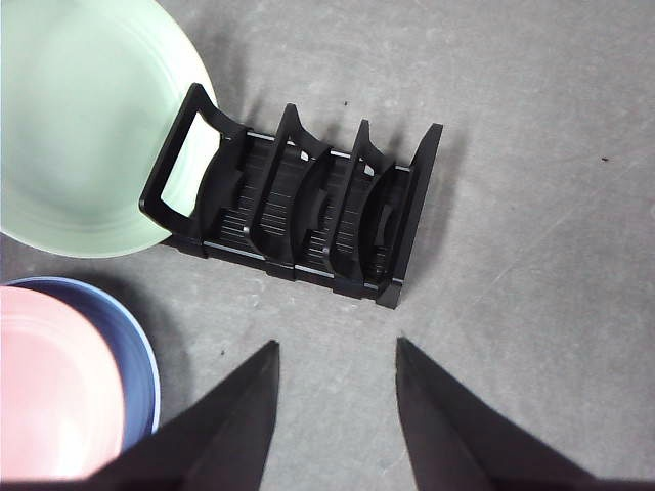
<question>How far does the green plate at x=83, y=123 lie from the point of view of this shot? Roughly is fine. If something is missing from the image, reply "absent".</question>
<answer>13 inches</answer>
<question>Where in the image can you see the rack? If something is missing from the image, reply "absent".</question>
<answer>x=298, y=205</answer>
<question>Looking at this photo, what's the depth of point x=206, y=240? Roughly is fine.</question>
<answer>14 inches</answer>
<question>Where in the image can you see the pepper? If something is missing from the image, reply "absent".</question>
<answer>absent</answer>
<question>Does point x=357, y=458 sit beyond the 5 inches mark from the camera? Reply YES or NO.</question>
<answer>YES</answer>
